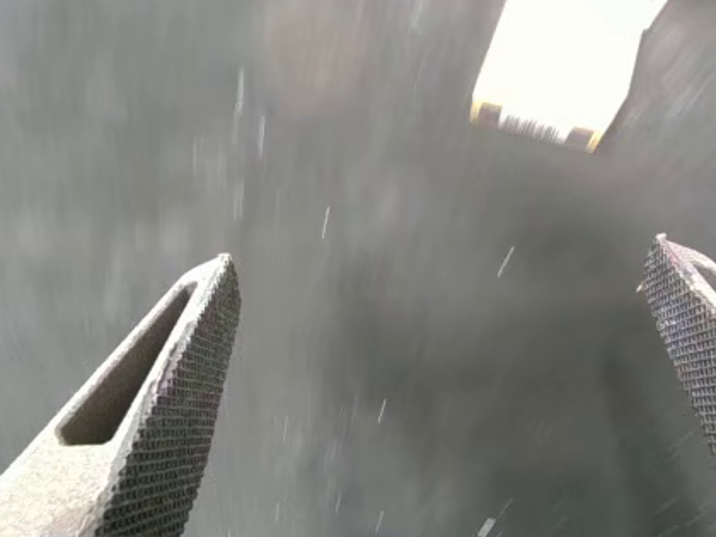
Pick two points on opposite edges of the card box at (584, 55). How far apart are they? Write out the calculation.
Physical size ≈ 6.6 cm
Endpoints: (499, 23), (631, 73)
Size in the image = sqrt((631 - 499)^2 + (73 - 23)^2) = 141 px
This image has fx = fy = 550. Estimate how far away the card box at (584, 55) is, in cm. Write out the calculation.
Depth = focal length * physical size / size in the image = 550 * 6.6 / 141 = 25.7 cm
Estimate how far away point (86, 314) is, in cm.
21.9
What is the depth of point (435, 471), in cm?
19.4
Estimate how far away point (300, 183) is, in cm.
24.3
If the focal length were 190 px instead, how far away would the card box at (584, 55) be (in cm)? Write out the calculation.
Depth = focal length * physical size / size in the image = 190 * 6.6 / 141 = 8.9 cm
